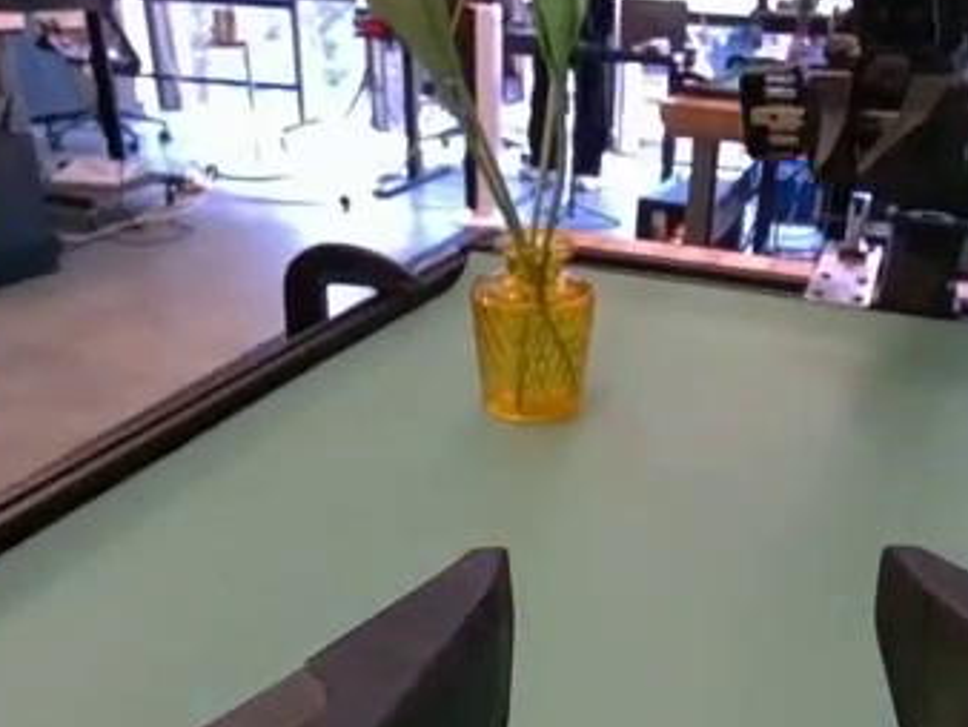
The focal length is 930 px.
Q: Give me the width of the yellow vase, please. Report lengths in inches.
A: 2.5 inches
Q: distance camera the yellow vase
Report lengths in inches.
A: 20.2 inches
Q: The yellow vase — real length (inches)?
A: 3.7 inches
